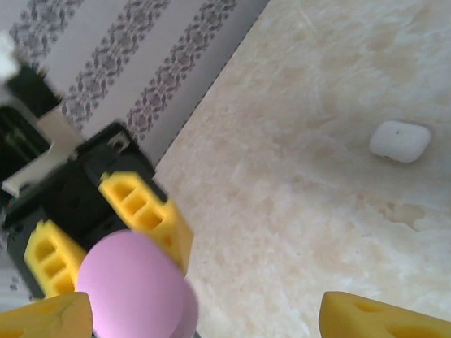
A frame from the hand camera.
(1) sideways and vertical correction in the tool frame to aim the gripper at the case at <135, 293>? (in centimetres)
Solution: left by 2.8; down by 2.3
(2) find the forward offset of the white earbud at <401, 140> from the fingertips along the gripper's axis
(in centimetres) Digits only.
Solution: 27.7
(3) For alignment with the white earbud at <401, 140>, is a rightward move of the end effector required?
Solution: Yes.
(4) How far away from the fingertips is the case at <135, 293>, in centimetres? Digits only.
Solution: 4.6
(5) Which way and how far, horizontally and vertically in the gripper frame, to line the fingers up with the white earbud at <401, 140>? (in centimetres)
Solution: right by 22.4; down by 3.7
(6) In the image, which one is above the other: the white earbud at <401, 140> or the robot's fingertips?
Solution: The white earbud at <401, 140>.
